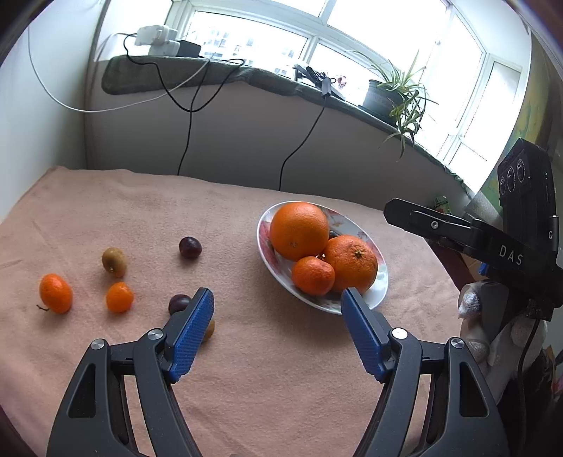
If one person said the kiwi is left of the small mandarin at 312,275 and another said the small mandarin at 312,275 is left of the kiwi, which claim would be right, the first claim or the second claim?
The first claim
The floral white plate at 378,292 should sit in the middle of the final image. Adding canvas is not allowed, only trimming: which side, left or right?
Left
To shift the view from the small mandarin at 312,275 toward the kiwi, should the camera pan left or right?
Left
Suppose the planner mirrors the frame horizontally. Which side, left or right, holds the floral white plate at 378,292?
Left
